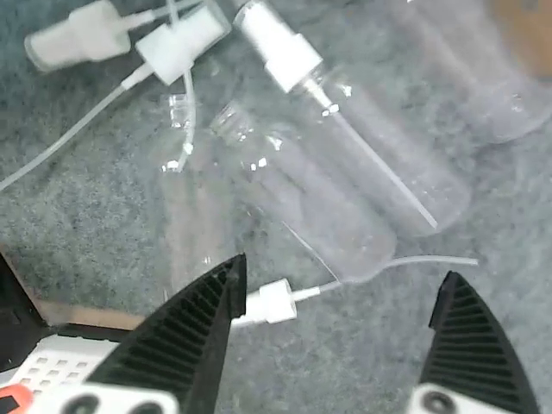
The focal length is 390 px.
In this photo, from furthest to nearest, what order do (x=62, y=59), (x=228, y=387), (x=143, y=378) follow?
(x=228, y=387) > (x=62, y=59) > (x=143, y=378)

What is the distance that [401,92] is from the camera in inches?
8.64

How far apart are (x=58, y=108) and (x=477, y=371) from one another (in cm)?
22.2

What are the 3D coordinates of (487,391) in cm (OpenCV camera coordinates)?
(4.1, 3.7, 7.9)

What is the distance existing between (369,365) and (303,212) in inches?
4.86

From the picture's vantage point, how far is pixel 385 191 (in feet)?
0.78

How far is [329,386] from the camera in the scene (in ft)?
0.90

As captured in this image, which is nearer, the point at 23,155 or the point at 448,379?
the point at 448,379

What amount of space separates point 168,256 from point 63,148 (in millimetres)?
83

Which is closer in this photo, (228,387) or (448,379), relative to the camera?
(448,379)

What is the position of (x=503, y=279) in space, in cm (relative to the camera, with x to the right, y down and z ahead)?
(14.6, 4.7, 26.0)

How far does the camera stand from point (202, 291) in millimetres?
113

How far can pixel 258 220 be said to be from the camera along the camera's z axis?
0.23 m

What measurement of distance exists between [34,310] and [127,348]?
19.4 cm

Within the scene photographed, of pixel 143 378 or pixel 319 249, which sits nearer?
pixel 143 378

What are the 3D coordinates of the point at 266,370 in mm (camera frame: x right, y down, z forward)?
(-12, 111, 267)

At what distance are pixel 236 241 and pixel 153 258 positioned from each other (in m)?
0.05

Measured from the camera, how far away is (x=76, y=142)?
0.21 m

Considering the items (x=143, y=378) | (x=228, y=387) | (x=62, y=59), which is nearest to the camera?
(x=143, y=378)

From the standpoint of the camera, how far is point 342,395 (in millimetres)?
279

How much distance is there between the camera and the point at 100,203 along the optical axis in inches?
8.84

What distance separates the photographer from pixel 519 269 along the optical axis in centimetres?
25.8

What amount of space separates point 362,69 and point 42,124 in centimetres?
17.5
